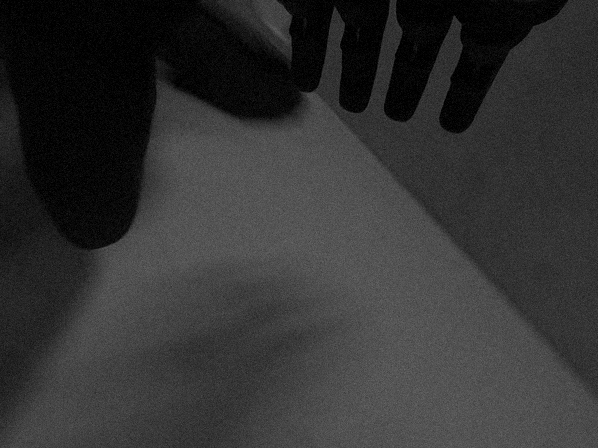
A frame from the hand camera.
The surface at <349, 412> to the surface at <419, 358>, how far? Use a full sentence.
distance from the surface at <349, 412> to the surface at <419, 358> is roughly 11.5 centimeters

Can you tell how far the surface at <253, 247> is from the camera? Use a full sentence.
Relative to the camera, the surface at <253, 247> sits at a depth of 31.2 centimeters.

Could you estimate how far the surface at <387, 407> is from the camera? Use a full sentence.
The z-distance from the camera to the surface at <387, 407> is 26.5 centimeters.

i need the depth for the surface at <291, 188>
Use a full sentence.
Along the camera's viewing axis, the surface at <291, 188> is 43.0 centimeters out.

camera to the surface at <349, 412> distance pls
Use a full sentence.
Measured from the camera, the surface at <349, 412> is 24.3 centimeters away.

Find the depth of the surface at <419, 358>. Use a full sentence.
Relative to the camera, the surface at <419, 358> sits at a depth of 33.0 centimeters.

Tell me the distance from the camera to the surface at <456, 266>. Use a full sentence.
Along the camera's viewing axis, the surface at <456, 266> is 56.9 centimeters out.

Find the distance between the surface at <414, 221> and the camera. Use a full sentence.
From the lens, the surface at <414, 221> is about 60.4 centimeters away.

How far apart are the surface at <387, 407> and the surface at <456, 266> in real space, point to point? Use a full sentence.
The vector from the surface at <387, 407> to the surface at <456, 266> has a length of 36.0 centimeters.

